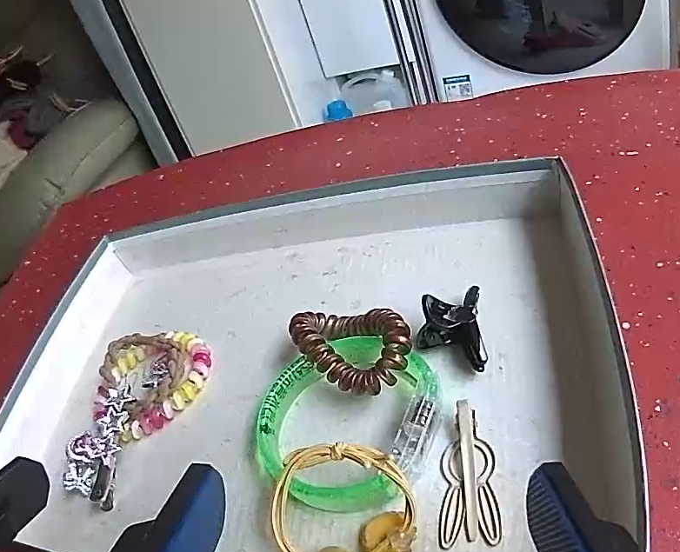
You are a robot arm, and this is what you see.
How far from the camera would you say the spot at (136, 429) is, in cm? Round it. It's 24 centimetres away.
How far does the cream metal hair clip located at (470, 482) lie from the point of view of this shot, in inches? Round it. Roughly 7 inches from the viewpoint.
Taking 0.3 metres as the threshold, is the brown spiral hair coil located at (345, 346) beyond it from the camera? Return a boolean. False
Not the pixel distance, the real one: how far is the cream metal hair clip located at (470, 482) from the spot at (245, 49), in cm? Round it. Somewhere around 97 centimetres.
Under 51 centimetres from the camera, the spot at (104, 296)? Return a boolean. True
